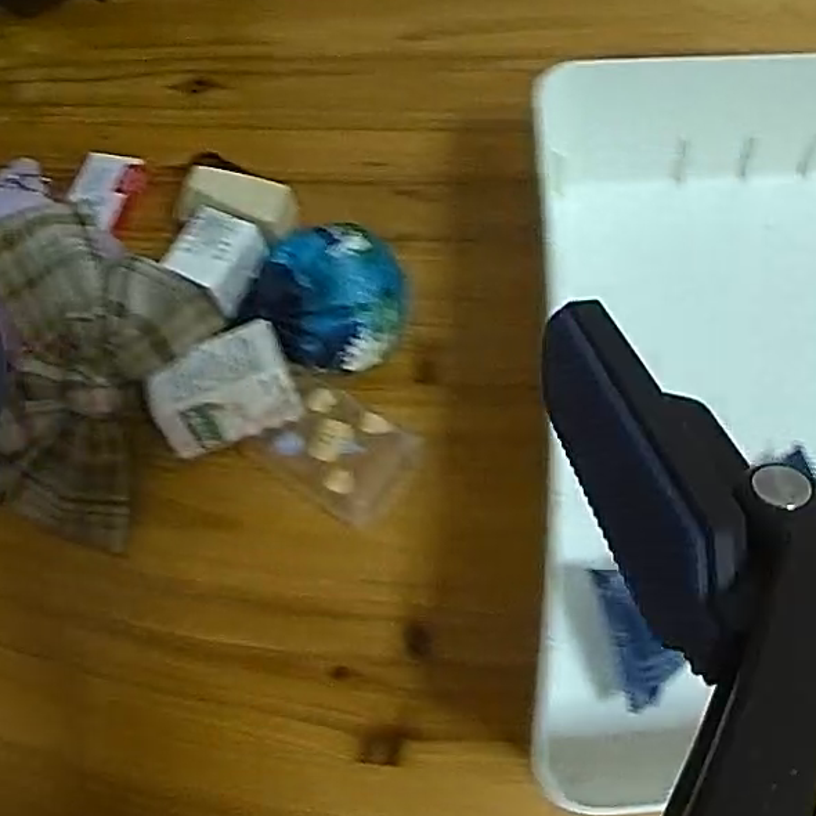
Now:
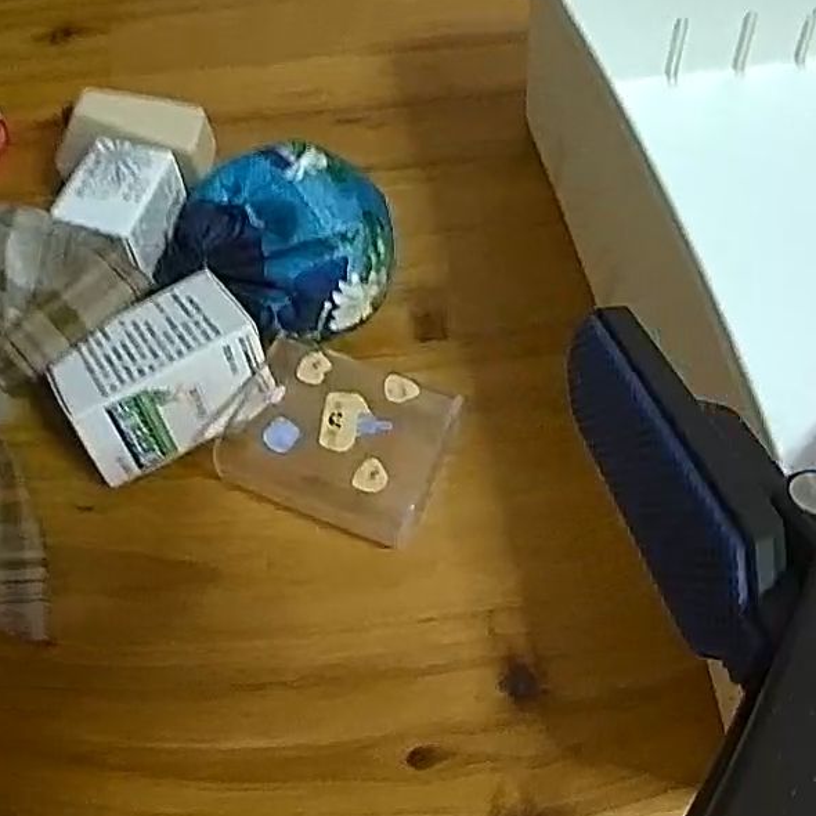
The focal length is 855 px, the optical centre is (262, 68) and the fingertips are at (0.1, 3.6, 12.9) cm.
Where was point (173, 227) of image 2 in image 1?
[253, 279]
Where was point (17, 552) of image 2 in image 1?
[111, 495]
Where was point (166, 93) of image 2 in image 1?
[259, 168]
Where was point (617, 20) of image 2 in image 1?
[625, 137]
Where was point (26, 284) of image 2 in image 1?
[141, 314]
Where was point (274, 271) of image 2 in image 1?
[310, 324]
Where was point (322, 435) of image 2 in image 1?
[315, 449]
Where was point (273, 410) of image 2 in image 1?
[288, 425]
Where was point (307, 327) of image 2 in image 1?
[332, 365]
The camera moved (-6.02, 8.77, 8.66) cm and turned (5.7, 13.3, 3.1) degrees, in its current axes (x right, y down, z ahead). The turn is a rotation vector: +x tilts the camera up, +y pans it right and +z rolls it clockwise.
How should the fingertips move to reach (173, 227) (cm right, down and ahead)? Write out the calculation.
Match in image 1: (253, 279)
Lens distortion: small
With the camera's turn undone = (253, 279) rotated by (-5.7, -13.3, -3.1) degrees = (62, 386)
Shift in y = 386 - 227 = 159 px
Pixels from centre = 386 - 68 = 318 px
Depth = (focal length * move down - pixels from centre * move ahead) / shift = (855 * 8.77 - 318 * 8.66) / 159 = (7498.35 - 2753.88) / 159 = 4744.47 / 159 = 29.8 cm
Right of the camera ≈ -3.2 cm
Down from the camera ≈ 5.7 cm
From the fingertips = (right, down, depth) - fingertips = (-3.2, 5.7, 29.8) - (0.1, 3.6, 12.9) = (-3.3, 2.1, 16.9) cm
If I closed now, would that point be between the fingertips? no
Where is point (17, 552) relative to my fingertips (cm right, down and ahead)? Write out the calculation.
Match in image 1: (111, 495)
Lens distortion: too large to triangulate
Depth ≈ 21.4 cm
Right of the camera ≈ -7.2 cm
Down from the camera ≈ 14.2 cm
From the fingertips = (right, down, depth) - fingertips = (-7.2, 14.2, 21.4) - (0.1, 3.6, 12.9) = (-7.3, 10.6, 8.5) cm
If I closed now, would that point be between the fingertips? no
